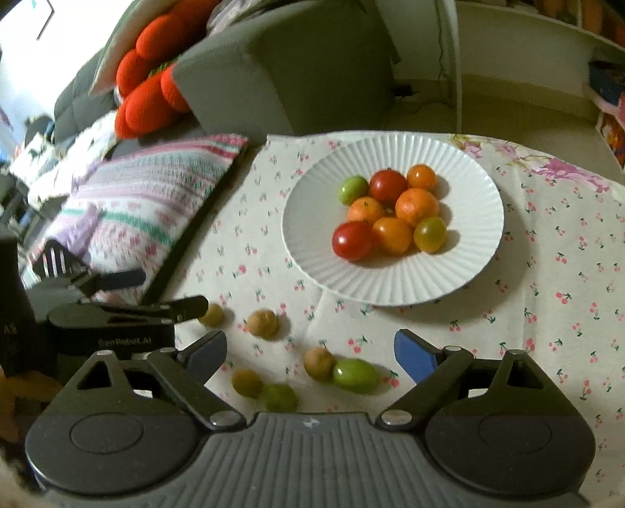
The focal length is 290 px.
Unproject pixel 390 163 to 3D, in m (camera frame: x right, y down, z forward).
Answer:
(0.089, -0.115, 0.303)

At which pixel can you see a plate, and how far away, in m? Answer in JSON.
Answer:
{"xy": [390, 281], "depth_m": 0.228}

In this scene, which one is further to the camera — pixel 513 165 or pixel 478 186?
pixel 513 165

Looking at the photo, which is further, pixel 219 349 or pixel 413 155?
pixel 413 155

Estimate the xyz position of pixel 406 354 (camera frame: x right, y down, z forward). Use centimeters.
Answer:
(4.0, 3.7, 11.2)

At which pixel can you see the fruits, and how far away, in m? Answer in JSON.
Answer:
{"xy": [393, 236], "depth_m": 0.244}

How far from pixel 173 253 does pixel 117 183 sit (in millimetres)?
236

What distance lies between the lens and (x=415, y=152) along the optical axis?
0.294 m

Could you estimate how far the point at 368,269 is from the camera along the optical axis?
0.247 metres

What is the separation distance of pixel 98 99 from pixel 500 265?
1.857 m

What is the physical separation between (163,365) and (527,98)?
1382 mm

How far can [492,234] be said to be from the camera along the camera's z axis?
0.682ft

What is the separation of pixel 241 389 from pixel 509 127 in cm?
111.5

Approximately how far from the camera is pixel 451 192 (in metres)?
0.264

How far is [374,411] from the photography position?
0.670 ft

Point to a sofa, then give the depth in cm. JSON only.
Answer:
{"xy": [293, 70], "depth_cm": 36.0}

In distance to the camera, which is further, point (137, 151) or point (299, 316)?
point (137, 151)

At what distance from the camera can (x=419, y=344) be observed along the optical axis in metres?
0.103

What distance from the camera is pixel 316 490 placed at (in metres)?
0.038

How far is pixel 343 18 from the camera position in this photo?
17.66 inches
